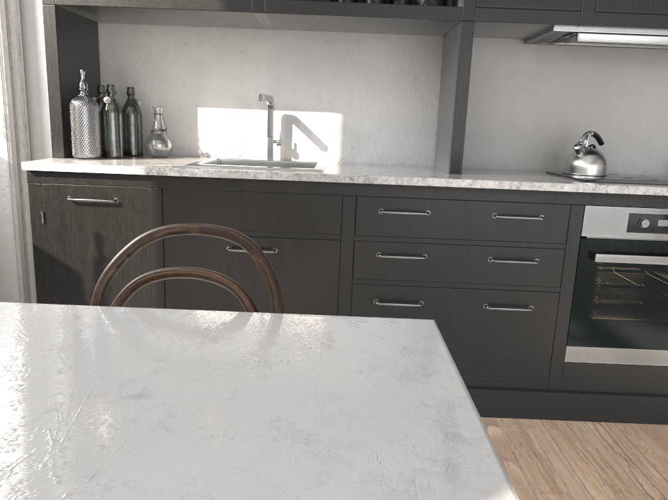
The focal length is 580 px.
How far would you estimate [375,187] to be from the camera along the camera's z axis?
216 cm

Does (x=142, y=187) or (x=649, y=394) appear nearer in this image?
(x=142, y=187)

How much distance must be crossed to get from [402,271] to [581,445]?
922 mm

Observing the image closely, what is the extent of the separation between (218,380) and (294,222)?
1.43 meters

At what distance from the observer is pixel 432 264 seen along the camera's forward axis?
7.28 ft

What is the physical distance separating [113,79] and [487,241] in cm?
182

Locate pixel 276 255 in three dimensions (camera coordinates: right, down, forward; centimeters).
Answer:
(-22, 2, 222)

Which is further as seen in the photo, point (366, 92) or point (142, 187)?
point (366, 92)

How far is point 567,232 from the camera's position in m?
2.19

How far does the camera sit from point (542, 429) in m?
2.26

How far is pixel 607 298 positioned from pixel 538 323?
278mm

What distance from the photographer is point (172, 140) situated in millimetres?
2734

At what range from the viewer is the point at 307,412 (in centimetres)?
71

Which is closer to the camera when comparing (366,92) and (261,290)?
(261,290)

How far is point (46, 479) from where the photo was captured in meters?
0.56

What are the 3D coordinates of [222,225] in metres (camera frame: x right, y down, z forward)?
(-0.42, -0.09, 2.20)

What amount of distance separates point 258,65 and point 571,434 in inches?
80.3

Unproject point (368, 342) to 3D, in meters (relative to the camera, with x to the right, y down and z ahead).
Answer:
(0.06, 0.15, 0.95)

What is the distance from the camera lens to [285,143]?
2.73 meters

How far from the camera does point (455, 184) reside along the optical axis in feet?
6.97

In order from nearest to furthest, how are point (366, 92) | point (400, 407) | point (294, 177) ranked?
point (400, 407) → point (294, 177) → point (366, 92)

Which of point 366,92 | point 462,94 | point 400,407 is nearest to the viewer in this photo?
point 400,407

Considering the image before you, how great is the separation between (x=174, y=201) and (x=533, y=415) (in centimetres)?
164
